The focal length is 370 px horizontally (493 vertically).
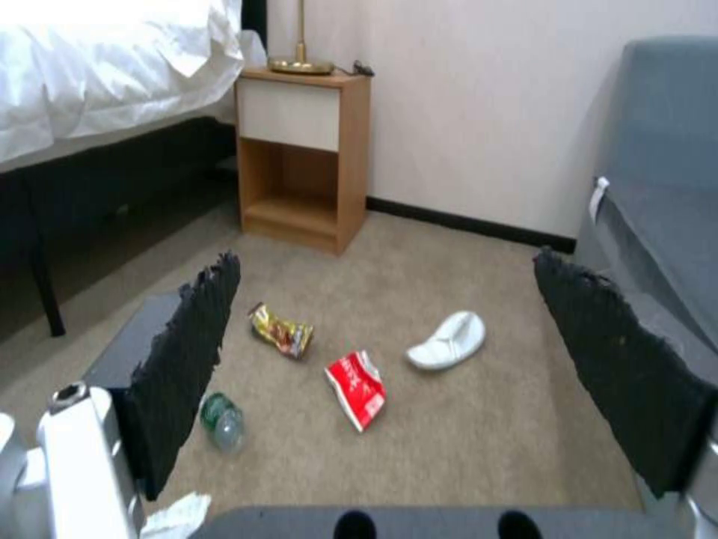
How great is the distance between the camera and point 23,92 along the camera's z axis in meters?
0.677

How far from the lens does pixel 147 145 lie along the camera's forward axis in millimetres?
1014

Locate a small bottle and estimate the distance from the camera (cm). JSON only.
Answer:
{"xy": [223, 421], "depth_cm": 66.0}

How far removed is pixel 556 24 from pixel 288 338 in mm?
1156

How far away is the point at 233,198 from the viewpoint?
1.617 metres

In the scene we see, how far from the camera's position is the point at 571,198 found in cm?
134.0

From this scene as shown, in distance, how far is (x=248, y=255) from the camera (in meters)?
1.244

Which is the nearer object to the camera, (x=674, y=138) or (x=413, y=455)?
(x=413, y=455)

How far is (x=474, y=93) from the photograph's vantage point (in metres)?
1.346

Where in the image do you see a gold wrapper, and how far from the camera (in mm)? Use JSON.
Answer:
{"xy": [282, 329], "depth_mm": 922}

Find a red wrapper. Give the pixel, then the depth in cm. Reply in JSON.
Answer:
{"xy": [357, 387], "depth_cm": 78.9}

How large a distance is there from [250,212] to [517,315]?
960 millimetres

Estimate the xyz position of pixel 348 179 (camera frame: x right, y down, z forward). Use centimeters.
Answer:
(-4.6, -23.8, 126.4)

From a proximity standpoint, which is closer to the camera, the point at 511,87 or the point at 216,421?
the point at 216,421

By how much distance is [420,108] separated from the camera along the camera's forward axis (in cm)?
142.3

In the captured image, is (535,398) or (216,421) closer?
(216,421)

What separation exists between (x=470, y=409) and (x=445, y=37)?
1020 mm

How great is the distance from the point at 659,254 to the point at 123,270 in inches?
54.43

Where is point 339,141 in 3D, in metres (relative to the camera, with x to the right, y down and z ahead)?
(-0.069, -0.306, 1.153)

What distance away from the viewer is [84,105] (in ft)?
2.571
